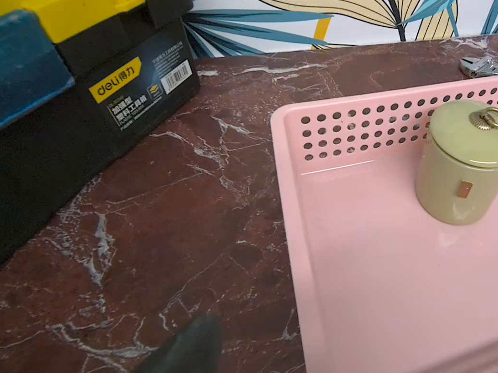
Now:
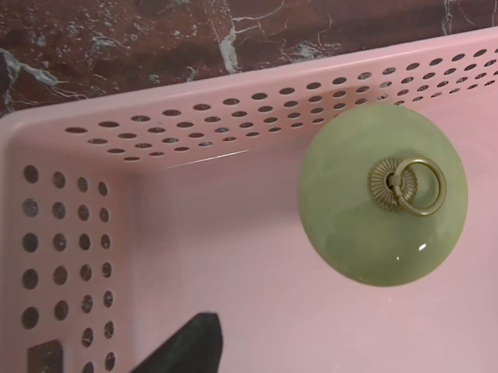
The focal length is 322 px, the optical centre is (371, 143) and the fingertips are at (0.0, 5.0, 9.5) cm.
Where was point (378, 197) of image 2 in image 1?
[476, 123]
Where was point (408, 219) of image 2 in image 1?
[494, 131]
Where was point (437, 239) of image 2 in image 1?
out of view
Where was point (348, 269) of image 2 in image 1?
[466, 153]
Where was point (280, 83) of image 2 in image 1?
[405, 97]
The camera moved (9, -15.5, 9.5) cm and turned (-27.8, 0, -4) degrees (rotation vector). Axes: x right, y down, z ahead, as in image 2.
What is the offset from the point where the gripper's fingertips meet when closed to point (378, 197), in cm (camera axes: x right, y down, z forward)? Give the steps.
Same point in image 1: (476, 123)
Lens distortion: small
With the camera's turn undone = (476, 123) rotated by (27.8, 0, 4) degrees = (500, -44)
Shift in y = -44 - 197 = -241 px
Pixels from centre = -44 - 143 = -187 px
Depth = (focal length * move down - pixels from centre * move ahead) / shift = (322 * (-15.5) - (-187) * 9.5) / (-241) = (-4991 - (-1776.5)) / (-241) = -3214.5 / (-241) = 13.3 cm
Right of the camera = (x - centre x) * depth / focal length = (378 - 371) * 13.3 / 322 = 0.3 cm
Down from the camera = (y - centre y) * depth / focal length = (197 - 143) * 13.3 / 322 = 2.2 cm
Offset = (right, down, depth) - fingertips = (0.3, 2.2, 13.3) - (0.0, 5.0, 9.5) = (0.3, -2.8, 3.8) cm
Between the fingers? no
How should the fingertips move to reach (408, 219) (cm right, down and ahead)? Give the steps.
Same point in image 1: (494, 131)
Lens distortion: small
With the camera's turn undone = (494, 131) rotated by (27.8, 0, 4) degrees = (518, -31)
Shift in y = -31 - 219 = -250 px
Pixels from centre = -31 - 143 = -174 px
Depth = (focal length * move down - pixels from centre * move ahead) / shift = (322 * (-15.5) - (-174) * 9.5) / (-250) = (-4991 - (-1653)) / (-250) = -3338 / (-250) = 13.4 cm
Right of the camera ~ 1.5 cm
Down from the camera ~ 3.0 cm
Offset = (right, down, depth) - fingertips = (1.5, 3.0, 13.4) - (0.0, 5.0, 9.5) = (1.5, -2.0, 3.9) cm
Between the fingers? no
